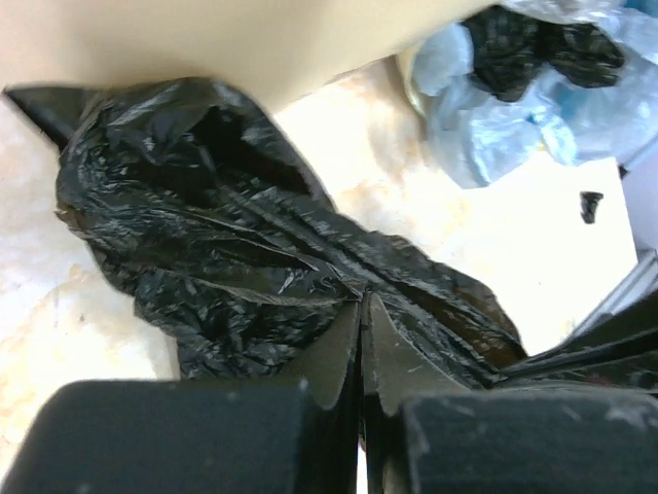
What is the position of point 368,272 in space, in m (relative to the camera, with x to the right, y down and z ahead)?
(0.020, 0.012, 0.217)

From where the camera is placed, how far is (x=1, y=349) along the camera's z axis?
0.737 ft

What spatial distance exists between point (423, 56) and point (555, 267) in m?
0.334

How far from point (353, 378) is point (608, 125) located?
0.397 m

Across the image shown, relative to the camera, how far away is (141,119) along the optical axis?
185 mm

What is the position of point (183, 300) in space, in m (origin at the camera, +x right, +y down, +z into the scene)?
(-0.067, 0.025, 0.211)

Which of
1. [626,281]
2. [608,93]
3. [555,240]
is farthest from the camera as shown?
[626,281]

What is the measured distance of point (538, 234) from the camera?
0.501 m

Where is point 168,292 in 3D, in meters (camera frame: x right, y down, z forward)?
(-0.073, 0.021, 0.210)

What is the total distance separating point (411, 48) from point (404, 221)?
0.453 ft

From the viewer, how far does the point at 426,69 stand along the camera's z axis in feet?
1.054

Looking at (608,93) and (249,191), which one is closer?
(249,191)

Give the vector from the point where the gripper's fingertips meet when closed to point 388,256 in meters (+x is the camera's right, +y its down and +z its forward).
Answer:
(0.019, -0.014, 0.075)

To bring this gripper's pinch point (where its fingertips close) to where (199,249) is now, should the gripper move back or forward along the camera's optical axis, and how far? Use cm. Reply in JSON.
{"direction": "forward", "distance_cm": 5.5}

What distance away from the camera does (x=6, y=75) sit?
0.233 meters

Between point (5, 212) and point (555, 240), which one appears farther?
point (555, 240)

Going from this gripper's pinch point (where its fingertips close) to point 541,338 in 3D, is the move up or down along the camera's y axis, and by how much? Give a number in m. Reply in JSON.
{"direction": "down", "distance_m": 0.085}

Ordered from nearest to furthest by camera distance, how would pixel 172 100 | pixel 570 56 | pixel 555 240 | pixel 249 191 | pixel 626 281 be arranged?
pixel 172 100
pixel 249 191
pixel 570 56
pixel 555 240
pixel 626 281

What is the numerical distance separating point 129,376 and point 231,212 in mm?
121

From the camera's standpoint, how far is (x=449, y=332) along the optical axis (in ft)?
0.762

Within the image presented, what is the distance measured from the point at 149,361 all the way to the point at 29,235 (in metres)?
0.090

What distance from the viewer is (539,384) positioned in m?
0.219

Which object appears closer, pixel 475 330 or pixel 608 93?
pixel 475 330

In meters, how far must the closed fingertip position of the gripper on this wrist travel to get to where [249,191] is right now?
0.088

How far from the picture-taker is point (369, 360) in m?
0.090

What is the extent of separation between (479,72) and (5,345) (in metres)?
0.345

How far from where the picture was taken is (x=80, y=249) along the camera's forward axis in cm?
24.5
